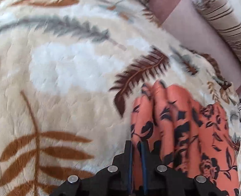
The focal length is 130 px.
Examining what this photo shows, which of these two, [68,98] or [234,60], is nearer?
[68,98]

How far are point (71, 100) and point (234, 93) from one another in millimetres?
806

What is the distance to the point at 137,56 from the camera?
22.1 cm

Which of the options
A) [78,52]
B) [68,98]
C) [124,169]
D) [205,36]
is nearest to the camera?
[124,169]

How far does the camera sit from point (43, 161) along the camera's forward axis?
0.08 m

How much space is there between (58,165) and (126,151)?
0.197 ft

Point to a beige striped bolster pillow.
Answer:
(233, 33)

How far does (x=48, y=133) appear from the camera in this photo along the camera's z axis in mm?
97

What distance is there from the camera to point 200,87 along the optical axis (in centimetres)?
31.8

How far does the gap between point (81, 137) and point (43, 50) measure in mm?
117

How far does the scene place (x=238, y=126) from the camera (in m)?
0.43

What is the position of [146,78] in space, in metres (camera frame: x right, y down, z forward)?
(0.042, -0.032, 0.207)

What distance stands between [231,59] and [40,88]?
0.77m

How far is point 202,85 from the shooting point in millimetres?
342

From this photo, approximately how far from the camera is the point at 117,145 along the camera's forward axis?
5.01 inches

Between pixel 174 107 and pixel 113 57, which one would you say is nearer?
pixel 174 107

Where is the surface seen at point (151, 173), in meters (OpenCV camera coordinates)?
(0.020, 0.049, 0.070)

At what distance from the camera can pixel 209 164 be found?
0.12 meters
